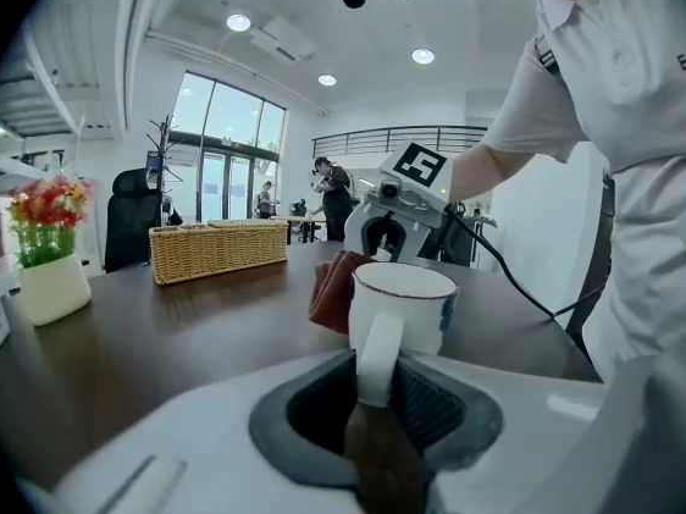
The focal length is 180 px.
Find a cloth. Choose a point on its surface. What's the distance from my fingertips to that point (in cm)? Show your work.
Where the fingertips would meet: at (379, 341), depth ≈ 11.0 cm
Cloth: at (337, 292), depth ≈ 14.3 cm
Ahead = object depth − fingertip depth = 14.3 − 11.0 = 3.3 cm
Right of the fingertips ≈ -3.2 cm
Down from the fingertips ≈ -2.5 cm
Distance = √(ahead² + right² + down²) = √(3.3² + (-3.2)² + (-2.5)²) = 5.2 cm
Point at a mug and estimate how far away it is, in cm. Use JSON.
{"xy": [402, 303], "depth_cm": 10.5}
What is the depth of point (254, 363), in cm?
14.0
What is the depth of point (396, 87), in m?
4.056
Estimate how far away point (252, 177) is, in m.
4.665
